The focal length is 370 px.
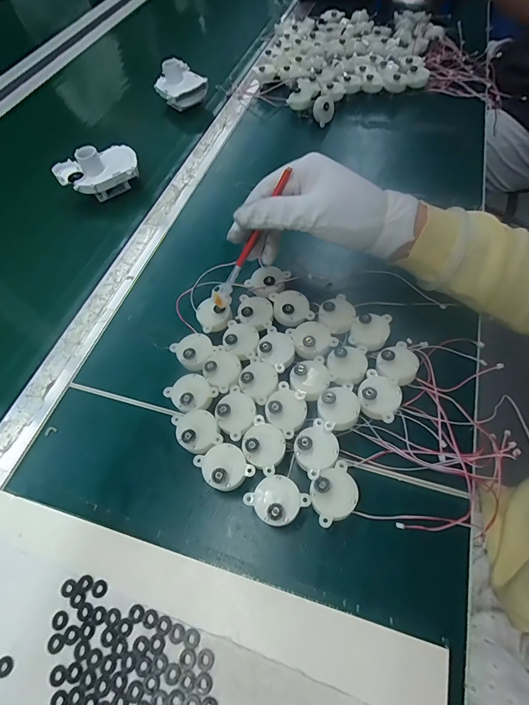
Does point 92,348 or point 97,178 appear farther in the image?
point 97,178

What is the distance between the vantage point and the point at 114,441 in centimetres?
31.5

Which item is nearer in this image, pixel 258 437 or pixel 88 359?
pixel 258 437

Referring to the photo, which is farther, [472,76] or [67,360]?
[472,76]

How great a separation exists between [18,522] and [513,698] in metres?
0.398

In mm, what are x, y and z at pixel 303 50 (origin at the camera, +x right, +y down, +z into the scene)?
(64, -489, 597)

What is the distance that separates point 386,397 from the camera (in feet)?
0.927

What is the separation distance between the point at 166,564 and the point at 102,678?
0.069 m

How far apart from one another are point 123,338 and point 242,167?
29.3 cm

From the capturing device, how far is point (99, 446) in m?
0.314

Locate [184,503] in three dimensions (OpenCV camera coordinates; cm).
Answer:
(-6.1, 11.5, 28.2)

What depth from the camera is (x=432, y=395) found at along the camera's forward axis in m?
0.301

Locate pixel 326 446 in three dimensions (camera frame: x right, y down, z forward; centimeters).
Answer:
(4.5, 6.9, 26.9)

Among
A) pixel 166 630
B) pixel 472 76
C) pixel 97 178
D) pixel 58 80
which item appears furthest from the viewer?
pixel 58 80

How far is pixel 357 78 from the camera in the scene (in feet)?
1.766

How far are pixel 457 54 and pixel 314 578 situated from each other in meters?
0.739

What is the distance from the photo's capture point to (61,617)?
9.74 inches

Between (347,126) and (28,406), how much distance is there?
535 mm

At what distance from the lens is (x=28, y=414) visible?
331mm

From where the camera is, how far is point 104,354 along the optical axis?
359 mm

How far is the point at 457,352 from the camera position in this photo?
319 mm

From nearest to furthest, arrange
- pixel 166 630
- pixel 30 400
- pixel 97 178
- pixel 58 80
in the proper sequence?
pixel 166 630 → pixel 30 400 → pixel 97 178 → pixel 58 80

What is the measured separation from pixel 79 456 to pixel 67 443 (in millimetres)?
18
